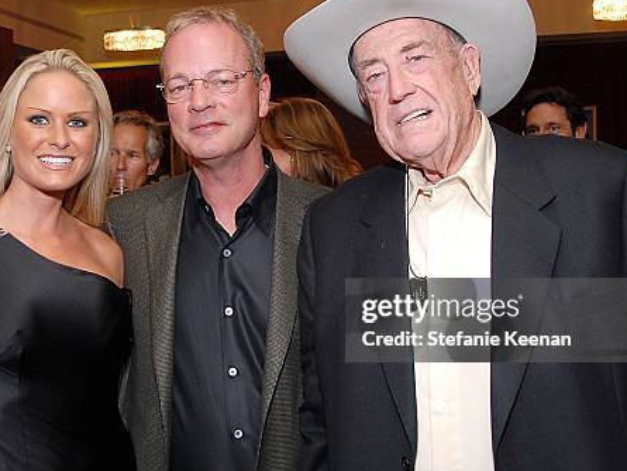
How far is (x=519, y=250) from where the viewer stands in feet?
5.56

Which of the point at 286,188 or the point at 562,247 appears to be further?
the point at 286,188

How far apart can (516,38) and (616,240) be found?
495 mm

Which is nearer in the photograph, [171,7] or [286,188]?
[286,188]

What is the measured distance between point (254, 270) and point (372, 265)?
43 cm

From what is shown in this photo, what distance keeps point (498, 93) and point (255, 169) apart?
0.61m

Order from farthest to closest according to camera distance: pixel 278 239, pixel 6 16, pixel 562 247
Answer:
pixel 6 16 → pixel 278 239 → pixel 562 247

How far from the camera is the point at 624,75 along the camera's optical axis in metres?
11.3

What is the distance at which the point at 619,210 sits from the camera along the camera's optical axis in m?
1.70

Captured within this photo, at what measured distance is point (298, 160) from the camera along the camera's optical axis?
4.17m

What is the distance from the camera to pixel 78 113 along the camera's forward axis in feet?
7.22

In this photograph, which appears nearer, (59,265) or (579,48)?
(59,265)

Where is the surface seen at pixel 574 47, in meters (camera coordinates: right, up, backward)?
(3.07, 2.22, -11.39)

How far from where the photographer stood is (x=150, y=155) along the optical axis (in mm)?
4796

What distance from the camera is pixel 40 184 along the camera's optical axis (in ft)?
7.02

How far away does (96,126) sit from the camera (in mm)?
2263

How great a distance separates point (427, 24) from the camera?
1837 millimetres

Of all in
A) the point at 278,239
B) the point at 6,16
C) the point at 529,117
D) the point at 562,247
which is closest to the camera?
the point at 562,247

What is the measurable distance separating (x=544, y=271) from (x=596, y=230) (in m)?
0.11

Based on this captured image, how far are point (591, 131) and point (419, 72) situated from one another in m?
9.96

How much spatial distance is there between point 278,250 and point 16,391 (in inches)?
25.8

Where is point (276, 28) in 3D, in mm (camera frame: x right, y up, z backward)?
(-432, 2437, -11231)

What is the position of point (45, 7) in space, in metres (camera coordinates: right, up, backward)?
(-3.11, 2.64, -10.92)
